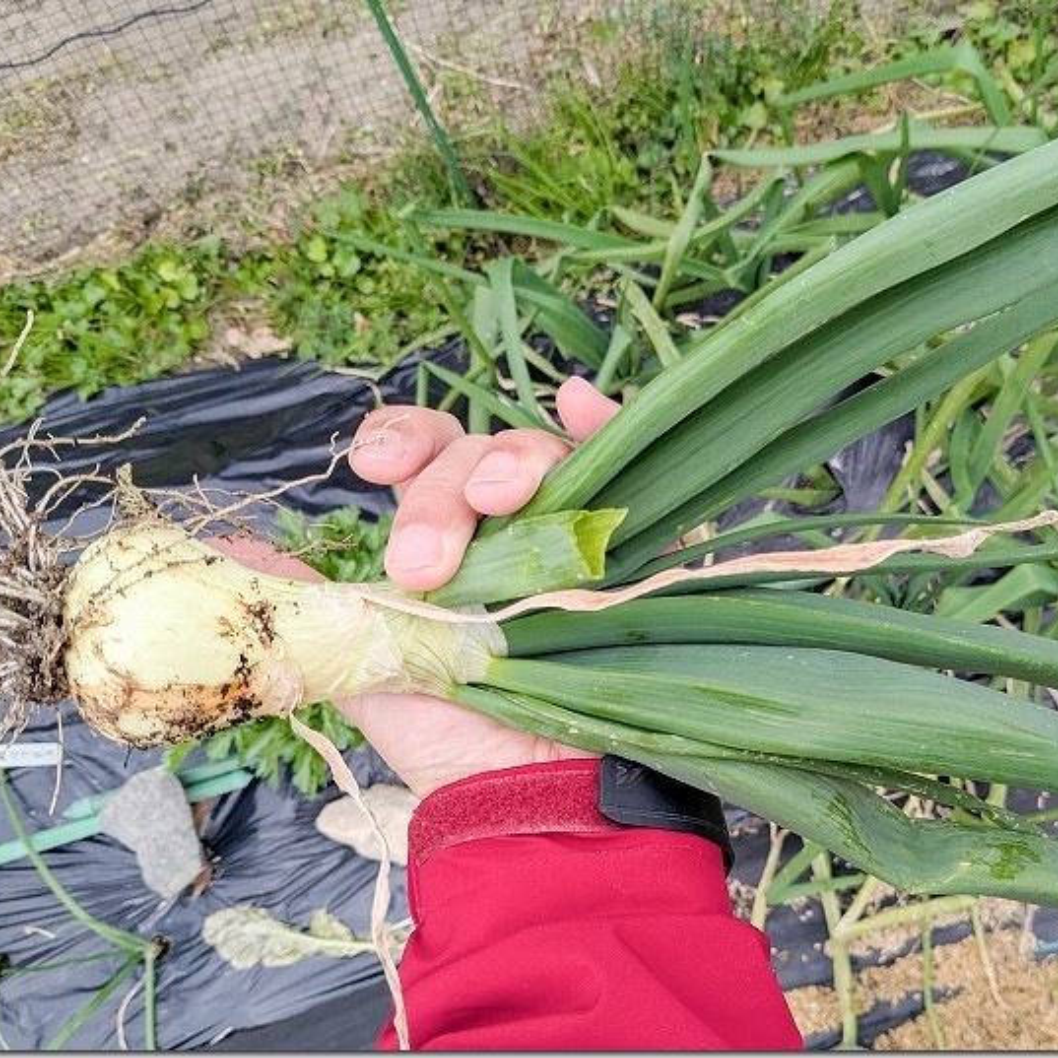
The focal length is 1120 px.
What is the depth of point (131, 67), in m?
0.604
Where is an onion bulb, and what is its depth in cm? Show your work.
Location: (237, 641)
Endpoints: (67, 629), (501, 653)
Span in pixels = √((501 − 67)² + (653 − 629)²) = 435 px
True span ≈ 12.3 cm
Depth = focal length × true span / span in pixels = 1120 × 12.3 / 435 = 31.7 cm
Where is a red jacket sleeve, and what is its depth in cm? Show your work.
Location: (576, 926)
Endpoints: (406, 867), (789, 1009)
Span in pixels = √((789 − 406)² + (1009 − 867)²) = 408 px
True span ≈ 11.5 cm
Depth = focal length × true span / span in pixels = 1120 × 11.5 / 408 = 31.6 cm
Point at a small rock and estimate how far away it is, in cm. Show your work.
Location: (156, 830)
Endpoints: (132, 777), (184, 887)
Span in pixels = √((184 − 132)² + (887 − 777)²) = 122 px
True span ≈ 5.7 cm
Depth = focal length × true span / span in pixels = 1120 × 5.7 / 122 = 52.3 cm
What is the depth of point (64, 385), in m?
0.585
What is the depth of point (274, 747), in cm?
52.5
